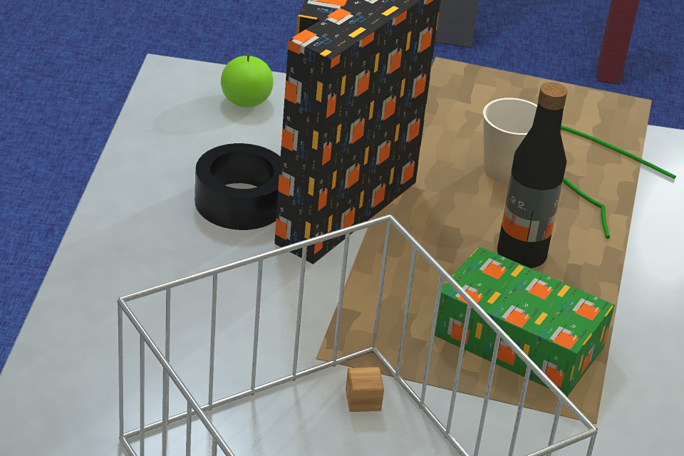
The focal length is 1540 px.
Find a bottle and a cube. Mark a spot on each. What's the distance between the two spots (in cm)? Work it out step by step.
Bottle: pixel (535, 183), depth ~ 174.2 cm
Cube: pixel (364, 389), depth ~ 158.7 cm
Gap in the image plane ~ 29.1 cm
Depth gap = 174.2 - 158.7 = 15.5 cm
Distance = sqrt(gap in the image plane**2 + depth gap**2) = sqrt(29.1**2 + 15.5**2) = 33.0 cm
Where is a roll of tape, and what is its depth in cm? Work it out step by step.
Pixel: (236, 201)
Edges: (195, 183), (277, 189)
Size in pixels = sqrt((277 - 195)**2 + (189 - 183)**2) = 82 px
Real size ~ 9.7 cm
Distance = focal length * real size / size in pixels = 1540 * 9.7 / 82 = 182.2 cm
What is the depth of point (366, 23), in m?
1.682
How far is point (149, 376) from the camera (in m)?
1.625
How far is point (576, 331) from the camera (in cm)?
163.8
